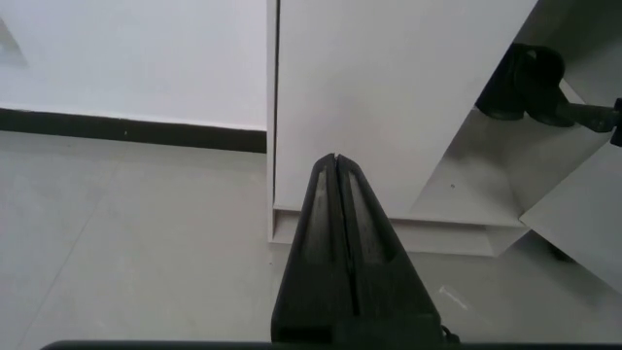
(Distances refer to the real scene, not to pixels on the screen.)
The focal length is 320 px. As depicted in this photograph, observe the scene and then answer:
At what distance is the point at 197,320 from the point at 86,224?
1.010 feet

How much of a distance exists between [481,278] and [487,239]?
97 millimetres

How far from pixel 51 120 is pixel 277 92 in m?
0.647

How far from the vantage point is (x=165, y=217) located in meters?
0.654

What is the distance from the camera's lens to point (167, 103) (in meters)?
0.687

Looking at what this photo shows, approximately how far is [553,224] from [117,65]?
86.9cm

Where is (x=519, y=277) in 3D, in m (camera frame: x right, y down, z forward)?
(0.455, 0.215, 0.672)

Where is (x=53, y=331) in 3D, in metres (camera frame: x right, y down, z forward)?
(-0.415, 0.249, 0.509)

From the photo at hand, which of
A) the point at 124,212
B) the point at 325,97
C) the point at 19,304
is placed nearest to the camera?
the point at 325,97

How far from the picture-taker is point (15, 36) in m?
0.585

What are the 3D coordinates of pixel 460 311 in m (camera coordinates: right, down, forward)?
(0.295, 0.260, 0.609)

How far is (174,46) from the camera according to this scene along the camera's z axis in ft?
1.956

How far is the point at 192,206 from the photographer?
67.6cm

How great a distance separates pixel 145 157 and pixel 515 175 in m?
0.810

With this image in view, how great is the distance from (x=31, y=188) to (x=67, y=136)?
0.148m

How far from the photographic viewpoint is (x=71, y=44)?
594mm

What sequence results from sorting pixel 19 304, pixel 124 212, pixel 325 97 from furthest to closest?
pixel 124 212
pixel 19 304
pixel 325 97

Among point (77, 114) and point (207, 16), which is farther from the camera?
point (77, 114)

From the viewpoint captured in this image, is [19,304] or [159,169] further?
[159,169]

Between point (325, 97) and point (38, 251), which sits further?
point (38, 251)

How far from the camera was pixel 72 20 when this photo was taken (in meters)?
0.565

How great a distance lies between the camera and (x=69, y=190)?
0.667m

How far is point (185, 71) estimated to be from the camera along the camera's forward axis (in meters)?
0.633
